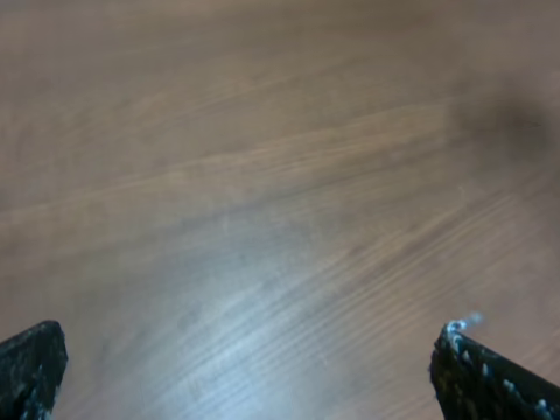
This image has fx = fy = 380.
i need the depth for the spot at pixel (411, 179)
It's roughly 46.6cm from the lens.
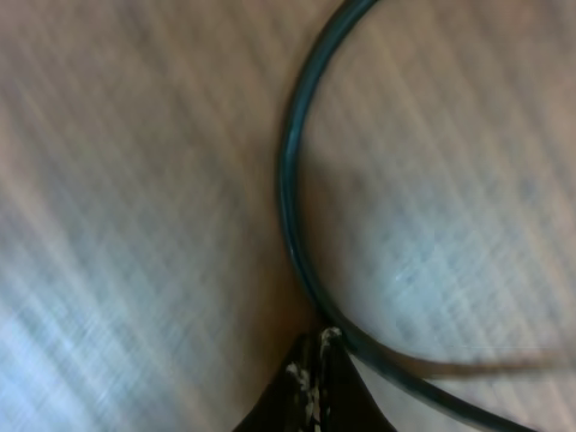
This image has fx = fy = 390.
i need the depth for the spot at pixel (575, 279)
It's roughly 9.9cm from the lens.
